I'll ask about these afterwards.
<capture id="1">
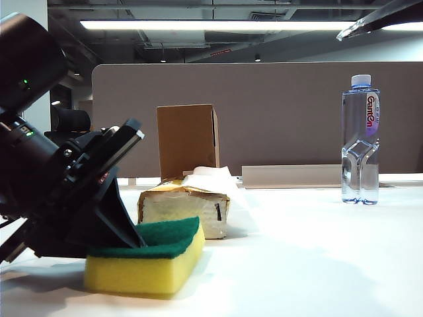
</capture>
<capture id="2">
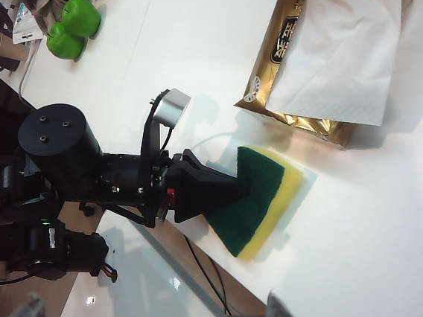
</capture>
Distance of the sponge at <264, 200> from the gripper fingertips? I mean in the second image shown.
Approximately 9.4 inches

